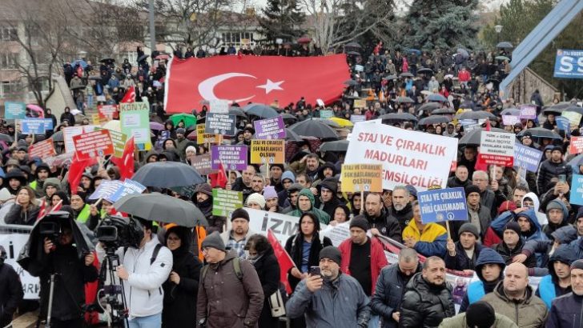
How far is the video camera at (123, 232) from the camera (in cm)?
766.0
